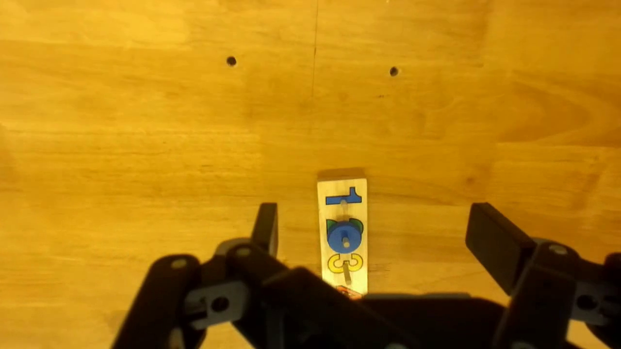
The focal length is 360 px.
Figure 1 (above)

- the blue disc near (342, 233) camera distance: 39.2 cm
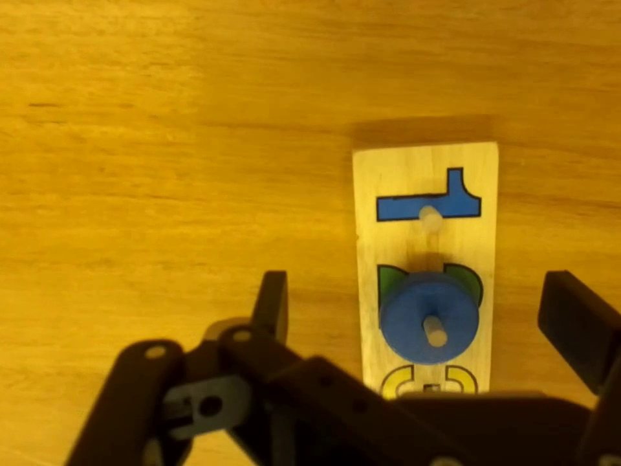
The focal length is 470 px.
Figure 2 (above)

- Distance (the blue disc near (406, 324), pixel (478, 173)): 6.5 cm
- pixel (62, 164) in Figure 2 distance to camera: 19.4 cm
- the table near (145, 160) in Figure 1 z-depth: 37.5 cm
